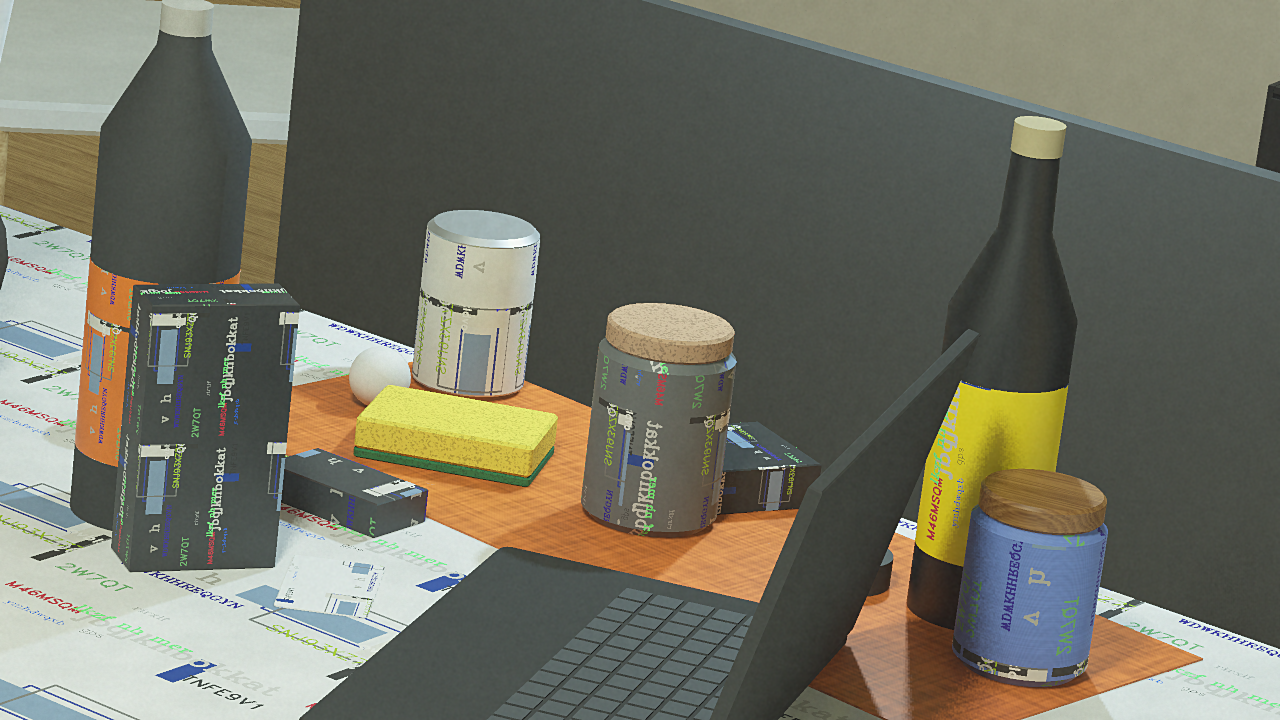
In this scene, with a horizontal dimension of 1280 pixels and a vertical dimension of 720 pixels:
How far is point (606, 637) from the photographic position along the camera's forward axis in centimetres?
260.9

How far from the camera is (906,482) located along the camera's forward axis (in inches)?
102.50

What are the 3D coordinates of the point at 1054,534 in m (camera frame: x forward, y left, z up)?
(2.618, -0.234, -0.099)

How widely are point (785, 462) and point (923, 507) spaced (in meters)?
0.178

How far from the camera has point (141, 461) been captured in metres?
2.640

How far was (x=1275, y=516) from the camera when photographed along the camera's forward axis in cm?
314.1

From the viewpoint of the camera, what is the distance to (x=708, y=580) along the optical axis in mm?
2754

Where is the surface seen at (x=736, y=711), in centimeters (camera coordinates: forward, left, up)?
(238.8, -5.0, -18.1)

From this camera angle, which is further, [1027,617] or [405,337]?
[405,337]

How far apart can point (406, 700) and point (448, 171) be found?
1082 millimetres

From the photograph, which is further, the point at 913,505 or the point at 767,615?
the point at 913,505

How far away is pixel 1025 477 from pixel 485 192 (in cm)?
92.6

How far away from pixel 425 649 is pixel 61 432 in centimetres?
41.2

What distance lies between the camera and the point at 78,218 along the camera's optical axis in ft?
18.179

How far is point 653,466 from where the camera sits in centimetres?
279.4

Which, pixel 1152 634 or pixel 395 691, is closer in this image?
pixel 395 691

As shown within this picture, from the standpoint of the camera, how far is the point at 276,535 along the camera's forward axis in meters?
2.687
